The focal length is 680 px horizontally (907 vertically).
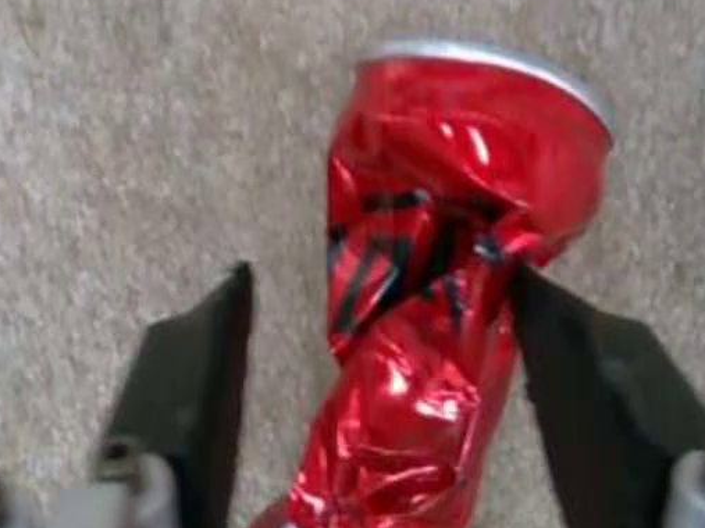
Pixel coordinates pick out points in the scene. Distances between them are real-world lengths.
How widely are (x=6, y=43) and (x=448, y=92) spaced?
139 millimetres

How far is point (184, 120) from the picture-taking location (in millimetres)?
188

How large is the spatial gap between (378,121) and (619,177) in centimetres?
6.4

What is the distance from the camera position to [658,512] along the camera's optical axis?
84 millimetres

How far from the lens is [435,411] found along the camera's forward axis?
125 millimetres

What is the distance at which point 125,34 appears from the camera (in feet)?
0.616

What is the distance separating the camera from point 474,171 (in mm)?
129

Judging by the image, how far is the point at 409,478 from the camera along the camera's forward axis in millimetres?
125

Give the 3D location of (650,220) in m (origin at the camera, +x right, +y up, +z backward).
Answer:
(0.069, 0.007, -0.162)

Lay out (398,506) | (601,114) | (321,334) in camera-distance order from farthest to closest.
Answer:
(321,334) → (601,114) → (398,506)

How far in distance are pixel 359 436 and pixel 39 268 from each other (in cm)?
13.6

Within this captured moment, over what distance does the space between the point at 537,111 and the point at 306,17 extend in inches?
2.57

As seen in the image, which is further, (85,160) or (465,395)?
(85,160)

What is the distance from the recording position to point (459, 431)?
0.125 metres

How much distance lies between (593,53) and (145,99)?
0.117 m

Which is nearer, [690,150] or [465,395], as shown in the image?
[465,395]

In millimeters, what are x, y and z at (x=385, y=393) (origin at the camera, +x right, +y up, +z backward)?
(6, -18, -125)

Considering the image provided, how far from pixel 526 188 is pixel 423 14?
0.051 metres

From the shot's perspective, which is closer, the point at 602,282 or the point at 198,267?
the point at 602,282

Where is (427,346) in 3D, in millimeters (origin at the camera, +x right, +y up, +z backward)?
(14, -12, -126)

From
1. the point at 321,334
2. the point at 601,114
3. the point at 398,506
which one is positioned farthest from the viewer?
the point at 321,334

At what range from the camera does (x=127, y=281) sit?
205 millimetres

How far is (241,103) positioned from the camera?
7.20 inches
